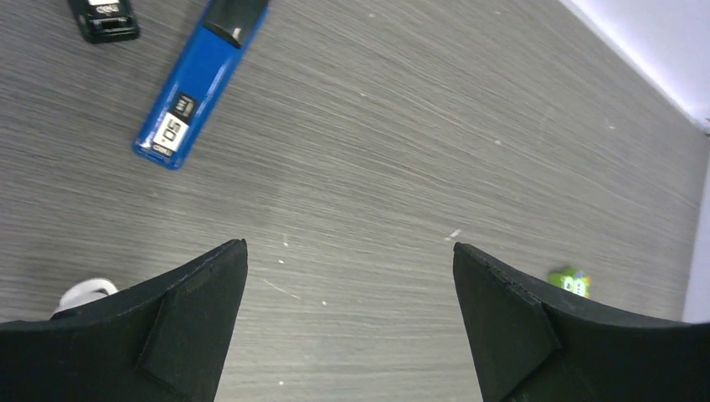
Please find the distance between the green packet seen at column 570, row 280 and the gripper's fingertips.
~0.444 m
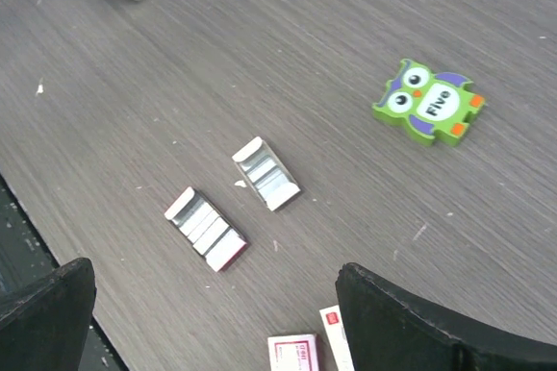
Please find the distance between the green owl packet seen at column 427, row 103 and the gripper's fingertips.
~0.254 m
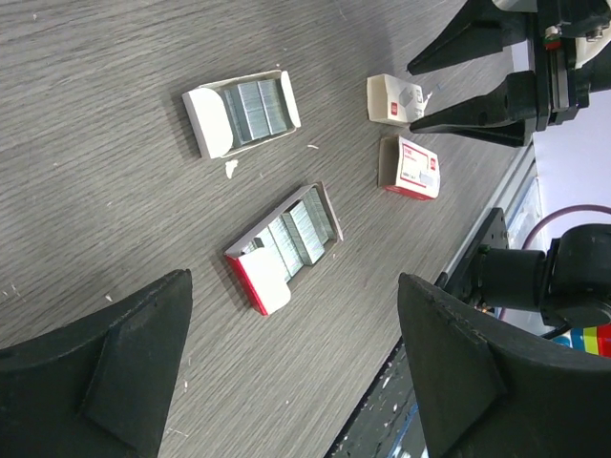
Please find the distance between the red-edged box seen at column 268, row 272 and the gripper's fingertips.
~0.051 m
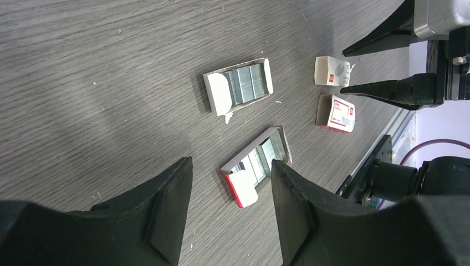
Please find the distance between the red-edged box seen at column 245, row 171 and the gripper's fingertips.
~0.039 m
